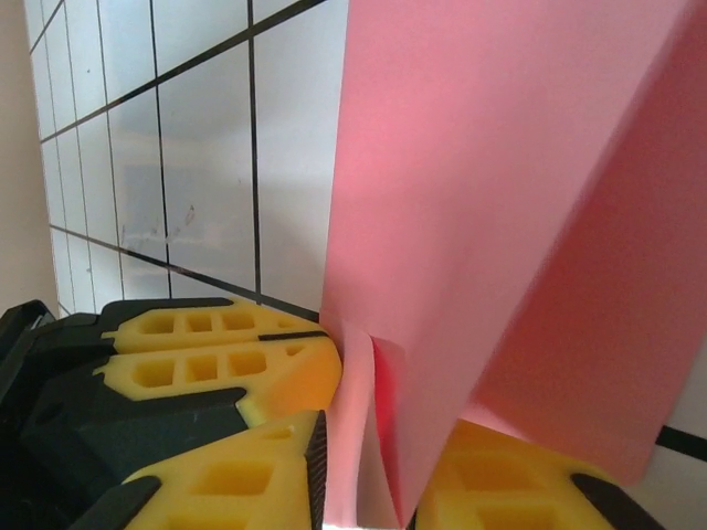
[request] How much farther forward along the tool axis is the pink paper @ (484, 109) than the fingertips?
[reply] Depth-wise, along the approach, the pink paper @ (484, 109) lies in front of the fingers by 1.2 inches.
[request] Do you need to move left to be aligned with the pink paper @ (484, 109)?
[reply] No.
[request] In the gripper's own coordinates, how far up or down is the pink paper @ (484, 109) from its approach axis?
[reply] The up/down move of the end effector in its own frame that lines it up with the pink paper @ (484, 109) is 2.4 inches up.
